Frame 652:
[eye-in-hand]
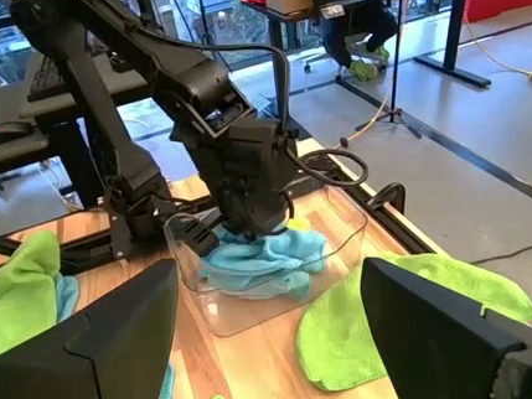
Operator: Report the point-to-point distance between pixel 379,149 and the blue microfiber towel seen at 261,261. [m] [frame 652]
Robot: roughly 2.18 m
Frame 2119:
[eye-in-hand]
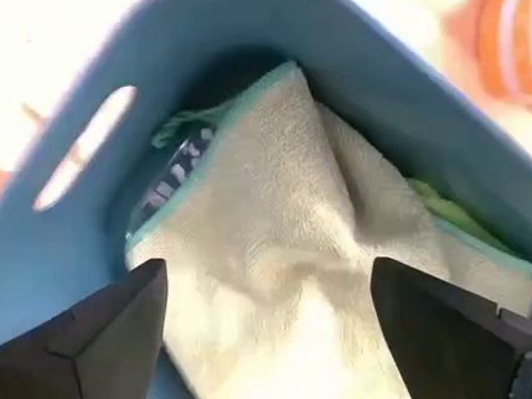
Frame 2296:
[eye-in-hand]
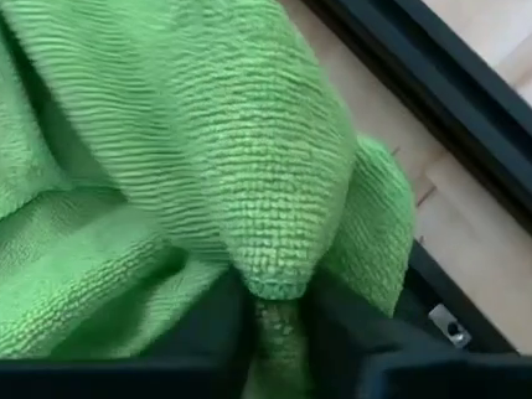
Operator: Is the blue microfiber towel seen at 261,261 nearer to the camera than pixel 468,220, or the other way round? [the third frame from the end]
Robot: the blue microfiber towel seen at 261,261
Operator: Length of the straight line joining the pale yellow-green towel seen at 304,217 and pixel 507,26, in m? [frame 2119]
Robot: roughly 0.14 m
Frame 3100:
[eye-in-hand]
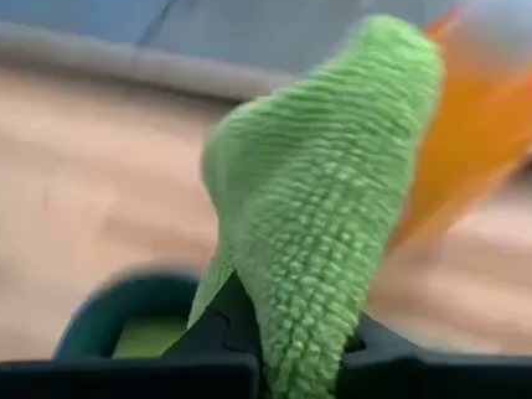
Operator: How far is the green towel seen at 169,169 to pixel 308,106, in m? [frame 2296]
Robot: roughly 0.04 m
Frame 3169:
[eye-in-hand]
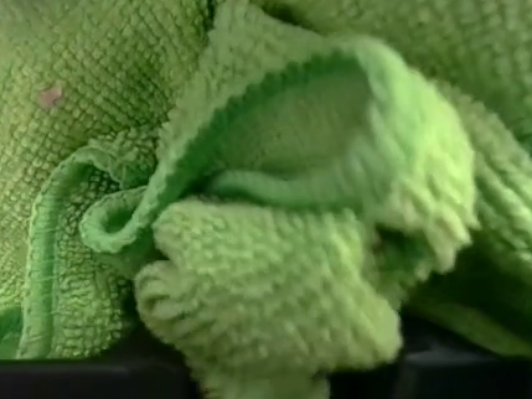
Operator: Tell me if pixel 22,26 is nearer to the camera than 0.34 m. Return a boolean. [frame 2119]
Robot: true
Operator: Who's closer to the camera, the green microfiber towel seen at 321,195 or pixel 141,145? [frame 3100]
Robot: the green microfiber towel seen at 321,195
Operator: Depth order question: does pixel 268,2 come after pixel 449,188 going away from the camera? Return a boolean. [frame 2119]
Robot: false
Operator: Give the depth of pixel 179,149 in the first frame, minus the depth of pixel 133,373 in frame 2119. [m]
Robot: 2.68 m
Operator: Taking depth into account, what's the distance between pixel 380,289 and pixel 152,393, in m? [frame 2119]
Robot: roughly 0.15 m
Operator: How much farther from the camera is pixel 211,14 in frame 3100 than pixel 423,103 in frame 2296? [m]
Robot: 0.28 m
